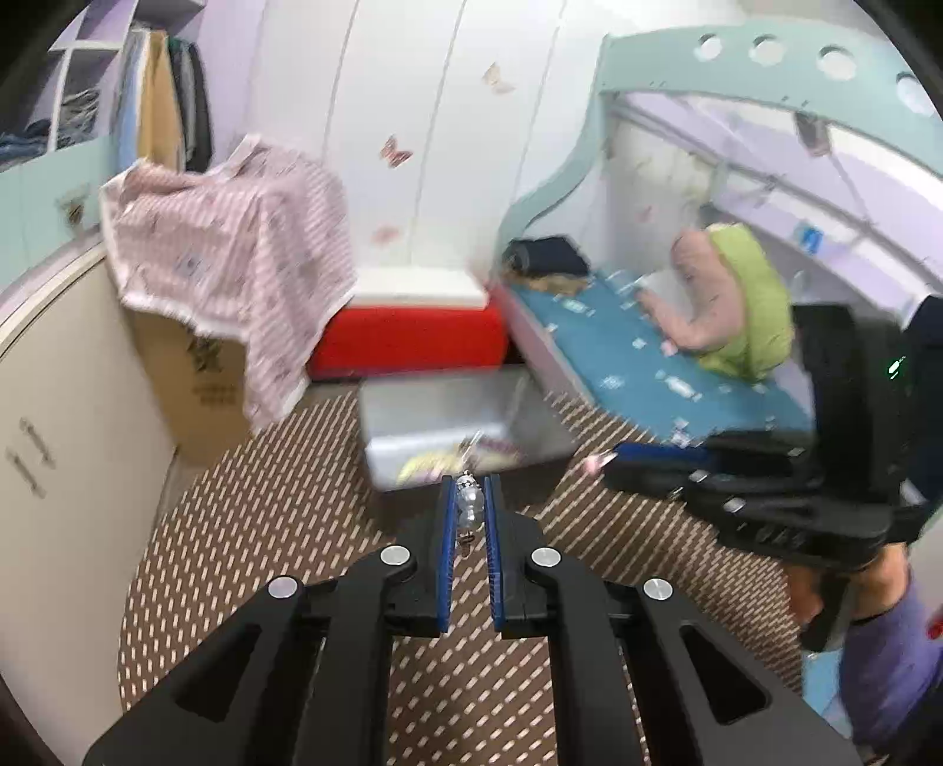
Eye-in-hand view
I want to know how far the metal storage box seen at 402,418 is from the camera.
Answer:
approx. 11.6 inches
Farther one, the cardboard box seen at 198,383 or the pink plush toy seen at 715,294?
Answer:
the pink plush toy
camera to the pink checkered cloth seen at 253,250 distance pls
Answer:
approx. 23.5 inches
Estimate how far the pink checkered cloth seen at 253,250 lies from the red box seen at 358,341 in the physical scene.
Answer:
approx. 26.7 inches
